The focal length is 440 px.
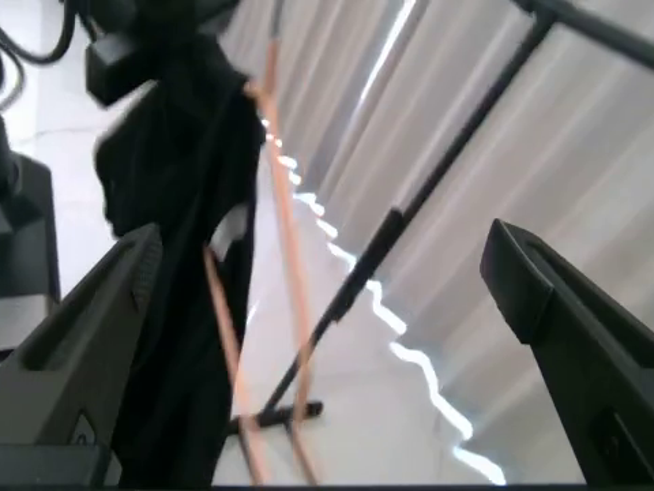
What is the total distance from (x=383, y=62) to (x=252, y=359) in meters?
1.225

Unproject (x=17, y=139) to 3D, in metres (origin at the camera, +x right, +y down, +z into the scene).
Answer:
(-1.196, -0.409, 1.597)

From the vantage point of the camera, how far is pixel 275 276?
1.622 m

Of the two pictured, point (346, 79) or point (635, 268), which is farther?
point (346, 79)

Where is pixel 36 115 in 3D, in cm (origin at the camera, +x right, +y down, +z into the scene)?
(-121.8, -54.6, 174.0)

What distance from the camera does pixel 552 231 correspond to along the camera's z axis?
1.243 metres

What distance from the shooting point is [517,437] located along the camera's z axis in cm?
131.6

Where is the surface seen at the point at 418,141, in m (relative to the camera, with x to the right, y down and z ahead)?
(0.326, -0.374, 1.611)

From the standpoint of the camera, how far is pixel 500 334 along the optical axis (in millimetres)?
1374

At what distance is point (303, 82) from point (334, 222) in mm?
759

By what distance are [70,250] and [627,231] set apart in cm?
152.9

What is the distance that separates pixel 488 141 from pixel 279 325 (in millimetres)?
876

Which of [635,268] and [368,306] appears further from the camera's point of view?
[368,306]

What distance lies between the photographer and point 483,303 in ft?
4.689

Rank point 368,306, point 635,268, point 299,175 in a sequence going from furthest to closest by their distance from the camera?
point 299,175, point 368,306, point 635,268

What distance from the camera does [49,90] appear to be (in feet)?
6.280

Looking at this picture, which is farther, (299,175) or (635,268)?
(299,175)

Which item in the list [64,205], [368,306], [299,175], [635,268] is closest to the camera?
[635,268]

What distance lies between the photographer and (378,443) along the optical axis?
1.304m

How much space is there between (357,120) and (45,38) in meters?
1.753

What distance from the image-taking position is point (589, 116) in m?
1.162

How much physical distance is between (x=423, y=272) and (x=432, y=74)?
68.9 centimetres

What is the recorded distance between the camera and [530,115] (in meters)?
1.289
